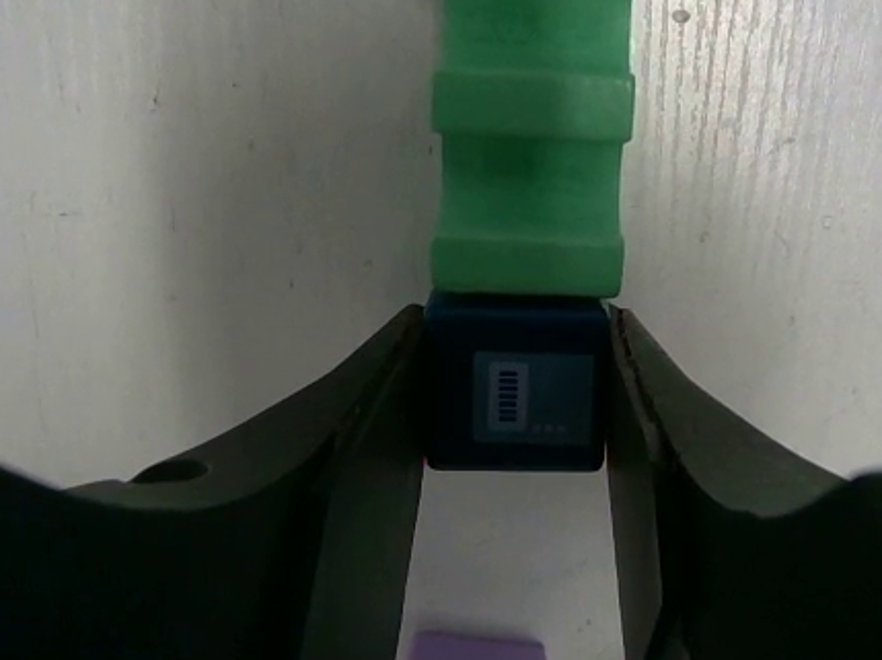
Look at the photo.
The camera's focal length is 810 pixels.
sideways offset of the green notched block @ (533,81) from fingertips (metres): 0.003 right
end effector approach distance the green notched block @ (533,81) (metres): 0.011
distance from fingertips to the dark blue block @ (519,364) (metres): 0.024
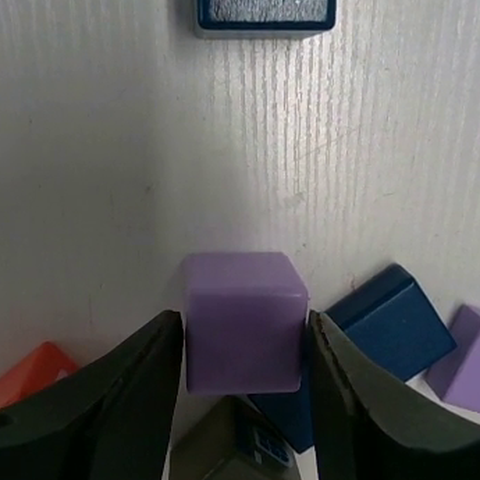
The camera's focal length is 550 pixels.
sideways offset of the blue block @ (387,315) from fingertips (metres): 0.041 right
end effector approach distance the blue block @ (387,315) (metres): 0.007
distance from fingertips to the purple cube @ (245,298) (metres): 0.018
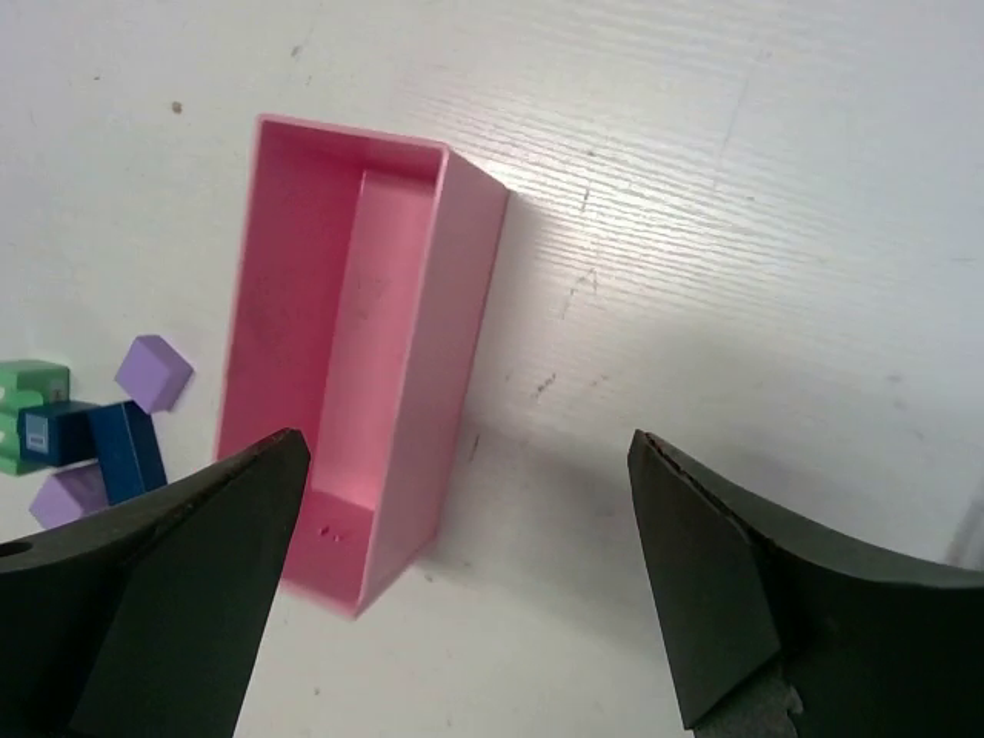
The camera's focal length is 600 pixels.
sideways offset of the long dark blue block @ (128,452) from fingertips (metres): 0.190 left
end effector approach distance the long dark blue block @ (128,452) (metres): 0.089
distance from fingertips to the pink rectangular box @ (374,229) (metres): 0.157
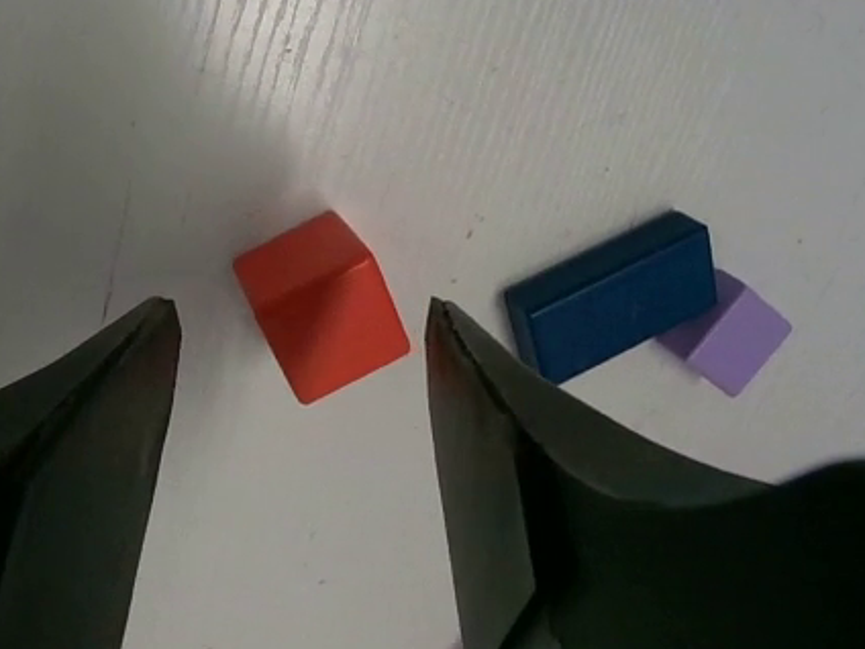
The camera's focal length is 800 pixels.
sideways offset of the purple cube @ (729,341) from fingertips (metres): 0.128 right
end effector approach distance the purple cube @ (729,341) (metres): 0.047
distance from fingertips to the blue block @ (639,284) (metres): 0.120
